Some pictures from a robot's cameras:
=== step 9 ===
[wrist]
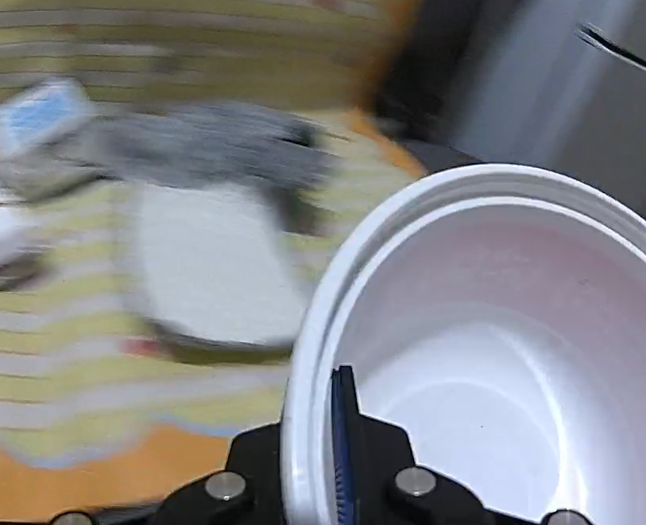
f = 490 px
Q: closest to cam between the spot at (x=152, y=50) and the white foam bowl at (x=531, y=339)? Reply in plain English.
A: The white foam bowl at (x=531, y=339) is closer.
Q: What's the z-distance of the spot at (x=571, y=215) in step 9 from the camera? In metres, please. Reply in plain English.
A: It's about 0.14 m away.
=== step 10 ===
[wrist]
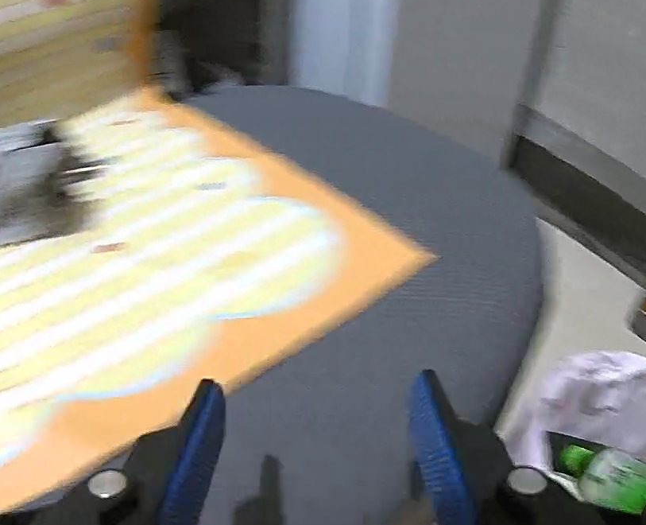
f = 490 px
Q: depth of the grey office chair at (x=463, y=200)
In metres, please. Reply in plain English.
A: 0.30 m from the camera.
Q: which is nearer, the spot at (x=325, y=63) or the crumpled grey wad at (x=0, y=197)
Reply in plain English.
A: The crumpled grey wad at (x=0, y=197) is the nearer one.
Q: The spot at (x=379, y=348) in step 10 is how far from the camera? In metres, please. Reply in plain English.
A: About 0.21 m.
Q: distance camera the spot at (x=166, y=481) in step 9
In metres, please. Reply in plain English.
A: Somewhere near 0.17 m.
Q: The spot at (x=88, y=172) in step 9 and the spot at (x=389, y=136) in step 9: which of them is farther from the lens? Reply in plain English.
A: The spot at (x=389, y=136) in step 9 is further away.
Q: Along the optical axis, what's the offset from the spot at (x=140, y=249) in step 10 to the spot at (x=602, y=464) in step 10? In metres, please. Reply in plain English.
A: The spot at (x=602, y=464) in step 10 sits 0.16 m further back.
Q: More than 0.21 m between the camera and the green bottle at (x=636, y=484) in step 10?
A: Yes.
